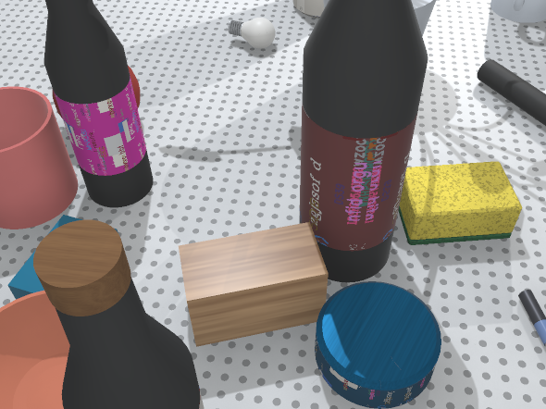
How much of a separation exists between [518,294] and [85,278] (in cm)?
36.6

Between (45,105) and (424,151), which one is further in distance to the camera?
(424,151)

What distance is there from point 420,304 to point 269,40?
39.1cm

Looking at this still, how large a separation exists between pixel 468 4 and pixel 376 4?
0.514 meters

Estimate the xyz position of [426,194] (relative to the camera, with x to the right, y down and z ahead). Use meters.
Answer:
(0.125, -0.008, 0.491)

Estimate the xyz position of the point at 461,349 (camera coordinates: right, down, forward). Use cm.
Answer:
(13.7, 10.5, 43.8)

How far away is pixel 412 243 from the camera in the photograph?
19.77 inches

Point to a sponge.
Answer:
[457,204]

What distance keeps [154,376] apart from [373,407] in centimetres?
20.4

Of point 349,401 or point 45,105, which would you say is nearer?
point 349,401

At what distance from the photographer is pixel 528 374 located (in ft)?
1.389

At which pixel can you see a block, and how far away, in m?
(254, 282), 0.409 m

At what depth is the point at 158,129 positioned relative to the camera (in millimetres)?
614

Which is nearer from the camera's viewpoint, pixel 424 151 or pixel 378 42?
pixel 378 42

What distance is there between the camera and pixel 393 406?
40.3 centimetres

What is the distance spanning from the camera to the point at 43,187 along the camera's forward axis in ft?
1.660

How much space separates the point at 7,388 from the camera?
1.358ft

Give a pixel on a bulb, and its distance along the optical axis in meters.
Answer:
(254,31), 0.687 meters

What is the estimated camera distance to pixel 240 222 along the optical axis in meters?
0.525

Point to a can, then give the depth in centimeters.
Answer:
(377, 344), 40.2 centimeters

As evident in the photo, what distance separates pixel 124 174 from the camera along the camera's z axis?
0.515 m
